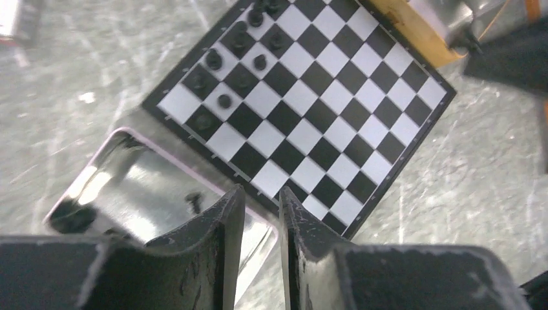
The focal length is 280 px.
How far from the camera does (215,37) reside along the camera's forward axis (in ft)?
1.012

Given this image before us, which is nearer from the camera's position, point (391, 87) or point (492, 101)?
point (391, 87)

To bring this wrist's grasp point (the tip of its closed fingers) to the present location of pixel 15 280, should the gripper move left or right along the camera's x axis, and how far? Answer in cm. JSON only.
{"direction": "left", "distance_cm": 2.3}

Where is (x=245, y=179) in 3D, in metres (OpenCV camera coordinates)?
(-0.031, 0.025, 0.314)

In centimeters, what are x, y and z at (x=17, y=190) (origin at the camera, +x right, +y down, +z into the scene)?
(-26.2, 3.5, 28.3)

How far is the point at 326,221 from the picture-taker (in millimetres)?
332

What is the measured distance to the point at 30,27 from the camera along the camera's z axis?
10.92 inches

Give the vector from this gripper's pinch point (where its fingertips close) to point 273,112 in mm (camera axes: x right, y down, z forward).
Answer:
(7, -68, 171)

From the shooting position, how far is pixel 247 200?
0.316 metres

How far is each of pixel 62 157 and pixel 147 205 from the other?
10.0 cm

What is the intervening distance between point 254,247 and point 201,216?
9.71 inches

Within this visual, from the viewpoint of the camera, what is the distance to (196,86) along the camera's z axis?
302 millimetres

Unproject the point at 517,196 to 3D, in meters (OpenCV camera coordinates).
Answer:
(0.363, 0.058, 0.410)

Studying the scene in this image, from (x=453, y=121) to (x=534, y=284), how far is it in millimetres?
277

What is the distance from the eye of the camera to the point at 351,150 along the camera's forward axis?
1.113 feet

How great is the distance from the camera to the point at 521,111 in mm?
414

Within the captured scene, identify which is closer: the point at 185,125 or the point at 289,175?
the point at 185,125

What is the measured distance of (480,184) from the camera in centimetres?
39.7

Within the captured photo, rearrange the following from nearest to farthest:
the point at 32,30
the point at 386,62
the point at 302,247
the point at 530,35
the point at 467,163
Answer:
1. the point at 302,247
2. the point at 530,35
3. the point at 32,30
4. the point at 386,62
5. the point at 467,163

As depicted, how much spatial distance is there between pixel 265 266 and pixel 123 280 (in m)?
0.318

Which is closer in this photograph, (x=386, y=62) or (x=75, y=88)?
(x=75, y=88)

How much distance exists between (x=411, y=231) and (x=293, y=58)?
10.81 inches

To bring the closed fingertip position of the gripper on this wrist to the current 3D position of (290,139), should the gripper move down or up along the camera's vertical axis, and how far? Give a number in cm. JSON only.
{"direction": "up", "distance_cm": 3.7}

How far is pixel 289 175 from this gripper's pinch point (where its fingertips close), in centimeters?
17.6

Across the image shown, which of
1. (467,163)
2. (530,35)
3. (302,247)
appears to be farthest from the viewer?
(467,163)

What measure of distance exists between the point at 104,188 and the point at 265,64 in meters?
0.223

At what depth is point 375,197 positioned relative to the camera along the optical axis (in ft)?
1.134
